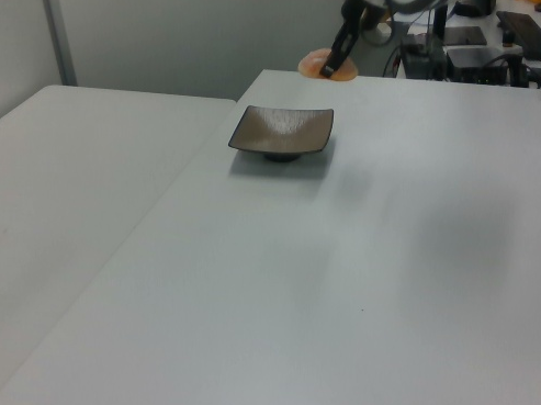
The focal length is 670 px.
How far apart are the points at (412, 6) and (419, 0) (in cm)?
1.5
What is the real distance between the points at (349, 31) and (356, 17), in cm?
2.9
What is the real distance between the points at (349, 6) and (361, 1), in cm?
2.4
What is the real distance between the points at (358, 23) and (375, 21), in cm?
3.2
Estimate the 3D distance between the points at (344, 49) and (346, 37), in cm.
2.8
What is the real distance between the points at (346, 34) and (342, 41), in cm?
1.7
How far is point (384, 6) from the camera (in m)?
1.180
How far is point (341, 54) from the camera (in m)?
1.239
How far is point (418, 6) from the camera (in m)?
1.039
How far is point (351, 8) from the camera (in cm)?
120.8
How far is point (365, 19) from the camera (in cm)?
120.6
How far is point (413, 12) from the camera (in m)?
1.054
